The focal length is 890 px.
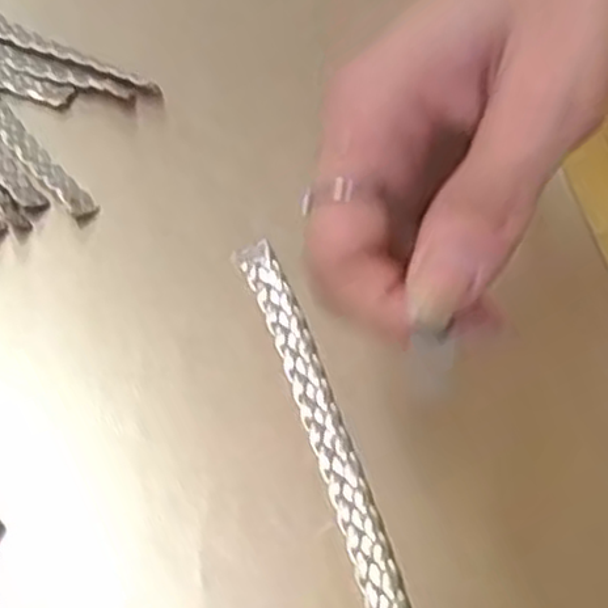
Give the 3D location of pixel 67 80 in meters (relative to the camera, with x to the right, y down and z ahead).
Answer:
(-0.095, -0.089, 0.358)

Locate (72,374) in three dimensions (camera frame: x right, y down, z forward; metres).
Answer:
(-0.079, 0.024, 0.296)

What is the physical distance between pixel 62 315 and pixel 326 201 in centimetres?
12.9

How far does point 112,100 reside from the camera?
0.356 meters

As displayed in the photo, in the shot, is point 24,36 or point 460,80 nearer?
point 460,80

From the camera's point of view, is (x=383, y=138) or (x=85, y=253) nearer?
(x=383, y=138)

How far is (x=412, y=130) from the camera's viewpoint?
21.9 centimetres

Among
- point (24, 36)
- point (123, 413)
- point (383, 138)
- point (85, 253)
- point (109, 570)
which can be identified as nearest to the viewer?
point (383, 138)

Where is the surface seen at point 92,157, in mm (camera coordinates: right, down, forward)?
(-81, -56, 342)

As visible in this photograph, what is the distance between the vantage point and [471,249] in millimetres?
209

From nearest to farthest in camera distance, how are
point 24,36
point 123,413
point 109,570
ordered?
1. point 109,570
2. point 123,413
3. point 24,36

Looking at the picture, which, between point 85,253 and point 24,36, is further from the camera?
point 24,36

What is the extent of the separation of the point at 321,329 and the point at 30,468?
0.108 metres

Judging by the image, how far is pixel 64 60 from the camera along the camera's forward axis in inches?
14.25

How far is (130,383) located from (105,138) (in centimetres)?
10.7

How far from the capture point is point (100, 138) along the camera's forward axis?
34.8cm

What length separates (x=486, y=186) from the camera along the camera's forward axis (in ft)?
0.695

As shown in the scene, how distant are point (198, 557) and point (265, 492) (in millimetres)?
30

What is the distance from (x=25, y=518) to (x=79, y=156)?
14.4 centimetres

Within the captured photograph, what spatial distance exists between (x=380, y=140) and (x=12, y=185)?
16.7cm

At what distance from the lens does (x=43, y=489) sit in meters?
0.275

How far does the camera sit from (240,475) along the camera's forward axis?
281 mm

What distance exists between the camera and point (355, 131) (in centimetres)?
21.8
